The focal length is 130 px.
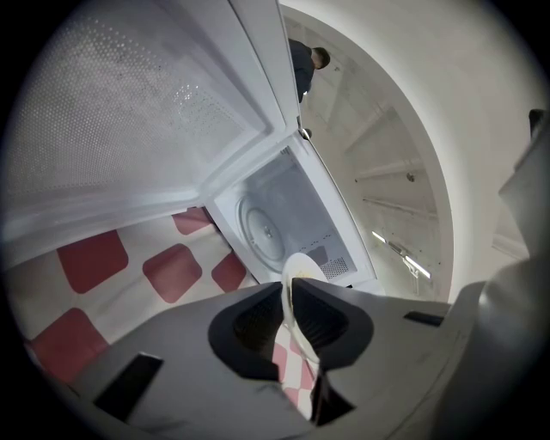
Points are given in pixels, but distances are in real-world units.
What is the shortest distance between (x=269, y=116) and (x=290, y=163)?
30.0cm

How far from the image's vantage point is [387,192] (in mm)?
3054

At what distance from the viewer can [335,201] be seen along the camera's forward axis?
20.6 cm

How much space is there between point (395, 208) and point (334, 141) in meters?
2.944

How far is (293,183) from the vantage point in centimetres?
45.4

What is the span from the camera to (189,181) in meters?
0.159

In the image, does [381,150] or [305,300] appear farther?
[381,150]

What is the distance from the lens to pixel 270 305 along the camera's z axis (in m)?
0.082

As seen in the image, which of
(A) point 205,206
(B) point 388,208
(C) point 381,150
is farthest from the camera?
(B) point 388,208

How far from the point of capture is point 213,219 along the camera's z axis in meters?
0.247

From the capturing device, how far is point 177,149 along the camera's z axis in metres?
0.097

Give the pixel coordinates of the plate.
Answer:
(299, 269)

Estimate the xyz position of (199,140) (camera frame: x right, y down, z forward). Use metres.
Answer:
(-0.082, -0.075, 0.105)

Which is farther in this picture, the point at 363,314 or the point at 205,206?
the point at 205,206

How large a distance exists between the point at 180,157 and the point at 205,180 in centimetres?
7.1

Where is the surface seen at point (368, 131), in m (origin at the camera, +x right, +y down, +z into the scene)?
(2.106, -2.076, 2.514)

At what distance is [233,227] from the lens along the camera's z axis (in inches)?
10.12

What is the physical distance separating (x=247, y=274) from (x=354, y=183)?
4896 mm

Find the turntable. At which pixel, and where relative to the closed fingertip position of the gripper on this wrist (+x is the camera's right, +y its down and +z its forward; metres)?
(266, 227), offset (-0.056, -0.019, 0.280)
